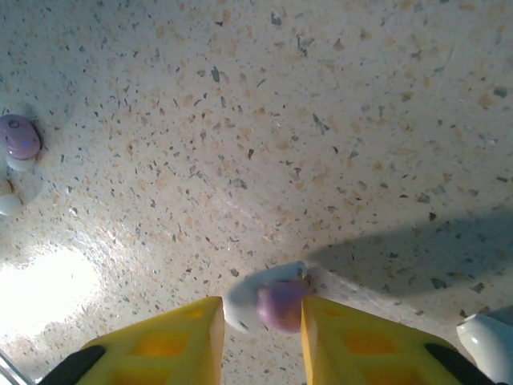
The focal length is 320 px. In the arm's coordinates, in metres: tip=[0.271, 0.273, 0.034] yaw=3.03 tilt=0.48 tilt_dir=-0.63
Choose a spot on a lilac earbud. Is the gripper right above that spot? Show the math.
Lilac earbud: pixel (282, 310)
Where the gripper would land: (268, 304)
Offset right in the image: about 0.005 m
Offset up in the image: about 0.000 m
Image right, in the arm's axes = (cos(yaw), sin(yaw)) = (cos(3.03), sin(3.03)) = (-0.994, 0.111)
Image up, in the arm's axes = (-sin(yaw), cos(yaw)) = (-0.111, -0.994)
Move = offset right * image right + offset up * image up = 0.005 * (-0.994, 0.111) + 0.000 * (-0.111, -0.994) = (-0.005, 0.001) m
Goal = tip + move = (0.271, 0.273) + (-0.005, 0.001) = (0.266, 0.274) m
Distance to move = sqrt((-0.005)^2 + 0.001^2) = 0.005 m
Lined up (within 0.02 m)? 0.005 < 0.02, so yes
